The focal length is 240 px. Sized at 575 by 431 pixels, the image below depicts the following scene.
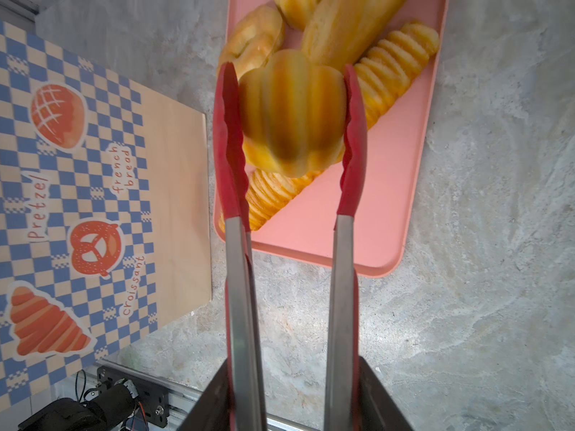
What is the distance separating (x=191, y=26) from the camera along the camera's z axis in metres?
0.395

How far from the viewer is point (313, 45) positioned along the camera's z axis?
0.266 m

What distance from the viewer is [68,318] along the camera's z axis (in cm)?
22.8

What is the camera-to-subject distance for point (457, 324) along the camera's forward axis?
0.841 ft

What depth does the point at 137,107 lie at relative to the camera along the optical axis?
28.9 cm

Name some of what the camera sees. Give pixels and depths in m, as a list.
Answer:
- bun (293, 111): 0.114 m

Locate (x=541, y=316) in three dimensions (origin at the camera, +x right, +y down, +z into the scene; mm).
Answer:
(253, 94, 227)

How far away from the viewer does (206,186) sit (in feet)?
1.257

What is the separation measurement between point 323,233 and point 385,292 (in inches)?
4.00

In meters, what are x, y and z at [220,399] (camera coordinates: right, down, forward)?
(-0.020, 0.053, 0.072)

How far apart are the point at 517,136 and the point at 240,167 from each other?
281 millimetres

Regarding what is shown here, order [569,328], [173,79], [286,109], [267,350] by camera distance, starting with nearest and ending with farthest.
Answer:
[286,109], [569,328], [267,350], [173,79]

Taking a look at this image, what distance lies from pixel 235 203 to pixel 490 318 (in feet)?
0.980

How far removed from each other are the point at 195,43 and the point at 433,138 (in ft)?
1.213

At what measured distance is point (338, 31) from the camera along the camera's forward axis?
0.252 metres

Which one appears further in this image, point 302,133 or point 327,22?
point 327,22

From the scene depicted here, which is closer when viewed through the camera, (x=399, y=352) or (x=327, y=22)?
(x=327, y=22)

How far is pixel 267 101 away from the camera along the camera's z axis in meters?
0.115
